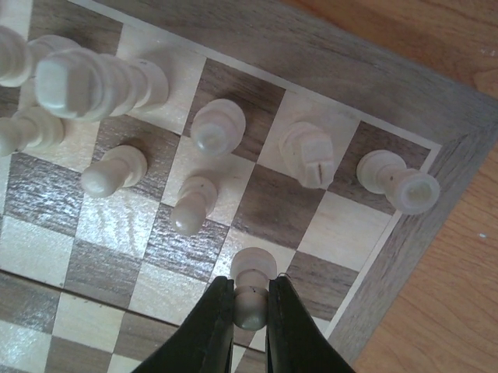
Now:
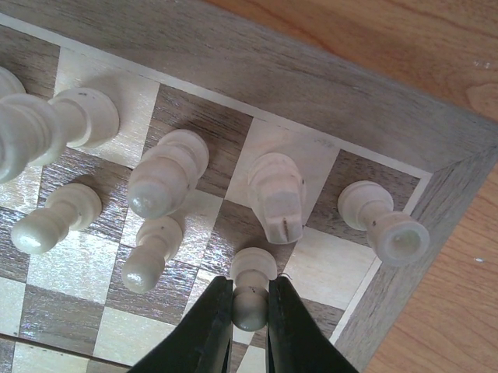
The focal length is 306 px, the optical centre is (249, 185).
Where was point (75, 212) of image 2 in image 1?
[128, 168]
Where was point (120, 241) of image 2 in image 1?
[160, 201]
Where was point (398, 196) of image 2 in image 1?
[410, 165]
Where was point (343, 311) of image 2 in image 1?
[358, 272]
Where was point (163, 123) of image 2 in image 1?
[206, 93]
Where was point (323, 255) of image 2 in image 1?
[341, 218]
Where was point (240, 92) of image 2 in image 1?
[276, 67]
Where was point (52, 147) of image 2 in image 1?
[128, 99]
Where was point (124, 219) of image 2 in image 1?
[166, 180]
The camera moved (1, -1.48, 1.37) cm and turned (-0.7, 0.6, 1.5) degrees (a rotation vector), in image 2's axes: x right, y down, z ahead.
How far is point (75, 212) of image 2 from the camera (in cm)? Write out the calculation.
Match in image 1: (128, 168)
Lens distortion: small
Corrected for the turn = (128, 168) rotated by (0.7, -0.6, -1.5) degrees = (124, 167)
Shift in x = 124 - 75 = 49 px
Pixels from centre = 124 - 249 = -125 px
Depth = (focal length × move right - pixels from centre × move ahead) / shift = (306 × 1 - (-125) × 1.37) / 49 = (306 - (-171.25)) / 49 = 477.25 / 49 = 9.7 cm
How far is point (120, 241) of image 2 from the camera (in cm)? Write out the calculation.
Match in image 1: (160, 201)
Lens distortion: small
Corrected for the turn = (160, 201) rotated by (0.7, -0.6, -1.5) degrees = (157, 200)
Shift in y = 200 - 241 = -41 px
Pixels from centre = 200 - 185 = 15 px
Depth = (focal length × move down - pixels from centre × move ahead) / shift = (306 × (-1.48) - 15 × 1.37) / (-41) = (-452.88 - 20.55) / (-41) = -473.43 / (-41) = 11.5 cm
